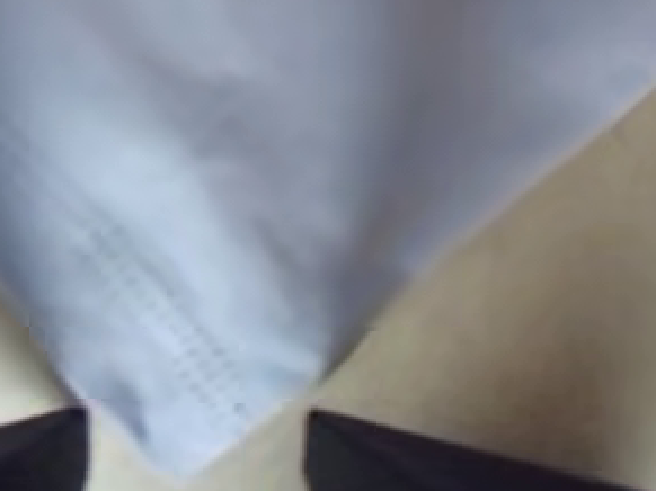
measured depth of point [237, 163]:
10.6 centimetres
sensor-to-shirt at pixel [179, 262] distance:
11.0 centimetres
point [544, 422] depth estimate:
15.0 centimetres
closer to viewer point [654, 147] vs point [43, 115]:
point [43, 115]
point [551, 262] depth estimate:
13.4 centimetres
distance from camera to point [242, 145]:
10.5 centimetres
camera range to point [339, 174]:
11.3 centimetres
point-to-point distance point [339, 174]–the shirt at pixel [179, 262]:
2.6 centimetres
